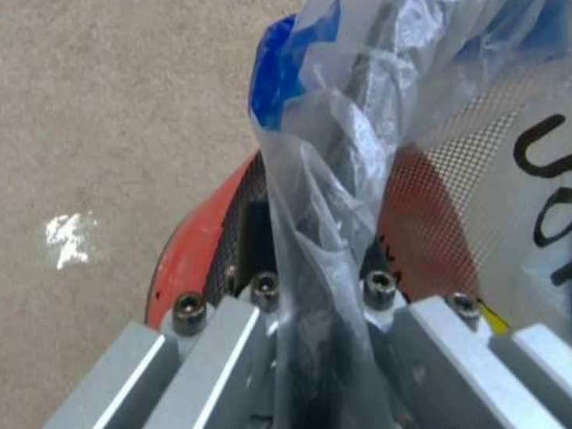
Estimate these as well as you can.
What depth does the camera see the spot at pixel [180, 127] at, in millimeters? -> 448 mm
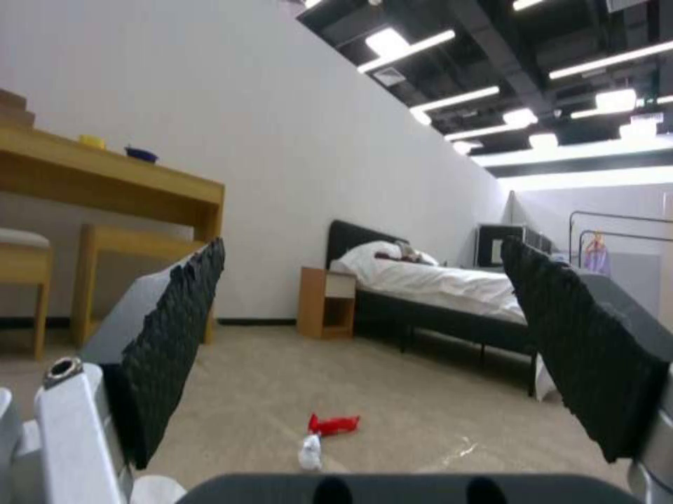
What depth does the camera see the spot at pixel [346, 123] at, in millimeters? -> 3504 mm
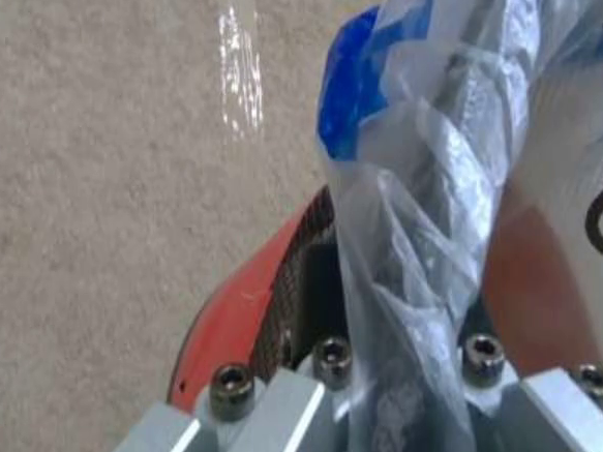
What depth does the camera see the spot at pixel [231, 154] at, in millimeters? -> 489 mm
